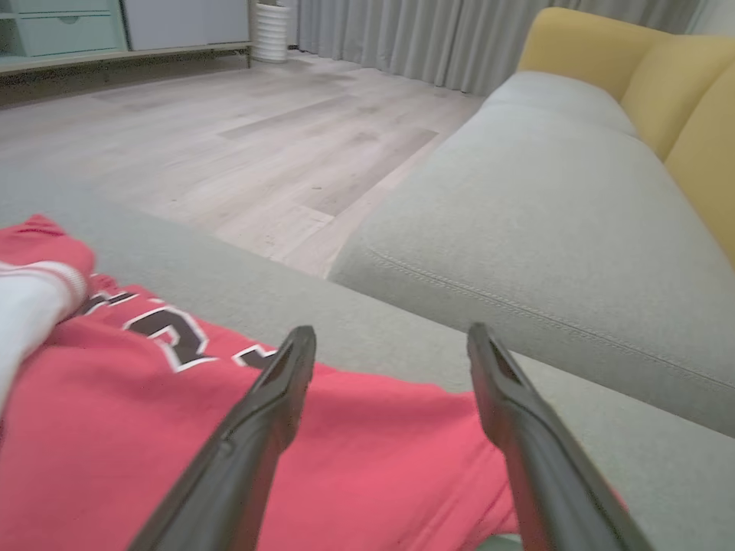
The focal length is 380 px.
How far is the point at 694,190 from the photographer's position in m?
0.86

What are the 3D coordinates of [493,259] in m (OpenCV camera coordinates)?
(0.148, -0.018, 0.439)

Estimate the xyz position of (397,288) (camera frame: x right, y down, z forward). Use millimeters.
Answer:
(35, 15, 438)

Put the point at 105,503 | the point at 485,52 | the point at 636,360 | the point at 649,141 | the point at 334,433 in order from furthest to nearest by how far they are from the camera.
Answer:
the point at 485,52
the point at 649,141
the point at 636,360
the point at 334,433
the point at 105,503

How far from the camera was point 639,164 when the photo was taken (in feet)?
2.82

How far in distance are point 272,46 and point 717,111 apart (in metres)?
2.91

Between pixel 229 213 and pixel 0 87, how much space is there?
5.259 ft

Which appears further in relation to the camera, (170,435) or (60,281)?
(60,281)

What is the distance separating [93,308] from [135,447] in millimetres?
107

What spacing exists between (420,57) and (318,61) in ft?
2.90

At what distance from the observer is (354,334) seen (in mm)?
279

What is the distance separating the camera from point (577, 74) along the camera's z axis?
2148 millimetres

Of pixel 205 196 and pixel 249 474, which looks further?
pixel 205 196

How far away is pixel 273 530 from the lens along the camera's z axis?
0.16 meters

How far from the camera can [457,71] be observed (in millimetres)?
3252

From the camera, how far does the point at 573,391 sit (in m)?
0.27

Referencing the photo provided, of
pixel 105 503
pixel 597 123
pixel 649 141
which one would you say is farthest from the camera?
pixel 649 141

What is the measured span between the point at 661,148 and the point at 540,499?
1.54m

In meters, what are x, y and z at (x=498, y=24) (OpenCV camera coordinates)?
(1.020, -1.944, 2.989)

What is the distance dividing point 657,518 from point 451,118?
2557 millimetres

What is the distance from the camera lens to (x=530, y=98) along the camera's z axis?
1.36 m

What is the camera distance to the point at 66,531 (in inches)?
4.92

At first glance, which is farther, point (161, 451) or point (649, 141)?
point (649, 141)
